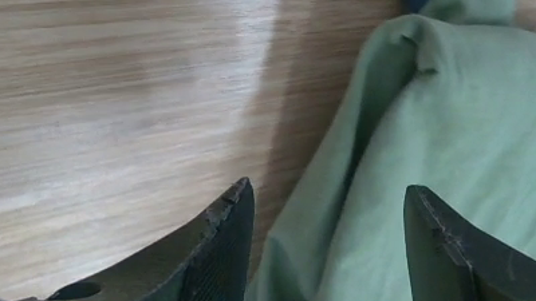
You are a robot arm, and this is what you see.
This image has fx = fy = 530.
* **measured fingertip distance to the green cloth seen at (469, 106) (meters):** 0.060
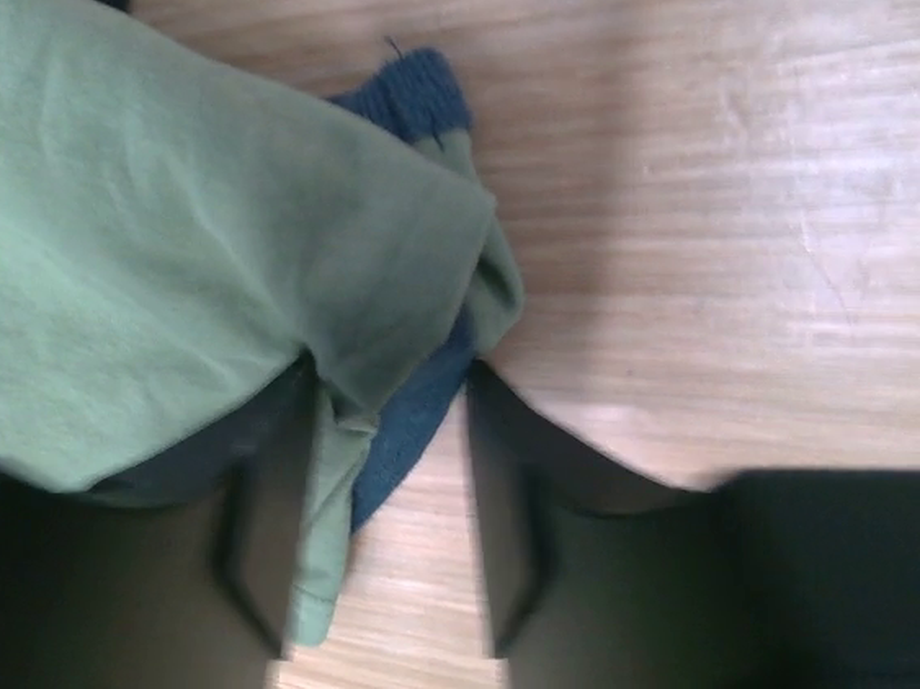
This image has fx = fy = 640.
* **measured fingertip distance to the blue garment seen at (414, 100) (meters):** 0.062
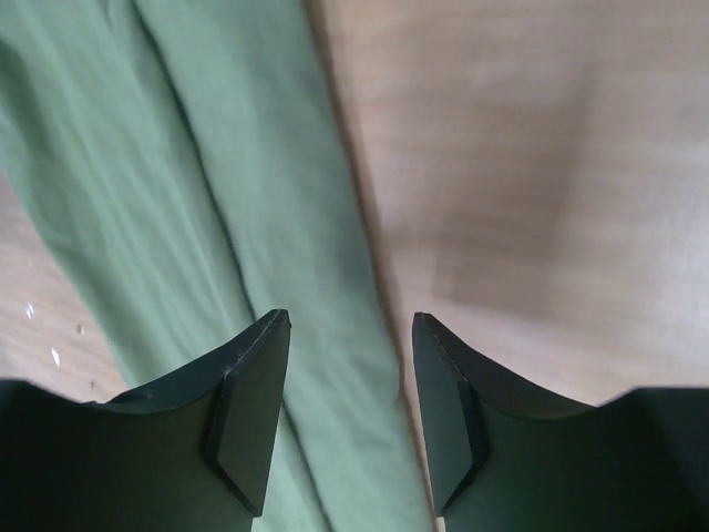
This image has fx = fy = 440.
* **measured fingertip distance to the green cloth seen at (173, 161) (meters):** 0.114
